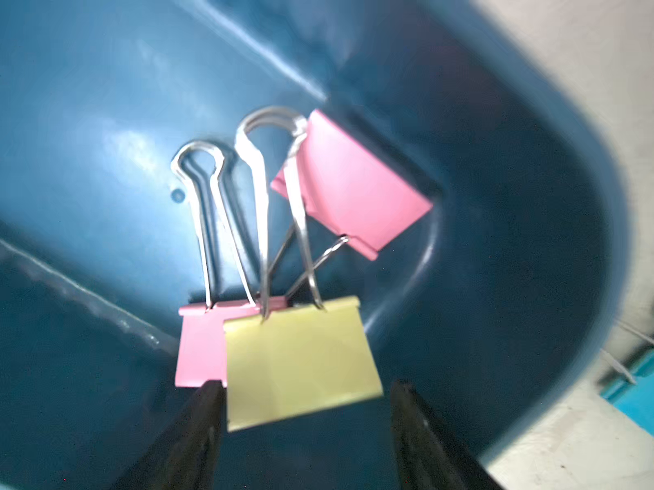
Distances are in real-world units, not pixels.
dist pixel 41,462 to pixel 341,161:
6 inches.
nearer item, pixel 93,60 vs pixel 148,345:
Pixel 93,60.
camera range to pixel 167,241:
5 inches.
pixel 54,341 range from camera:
4 inches.
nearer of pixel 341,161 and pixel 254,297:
Pixel 341,161.
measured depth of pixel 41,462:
3 inches.
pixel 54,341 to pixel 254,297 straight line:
3 inches.
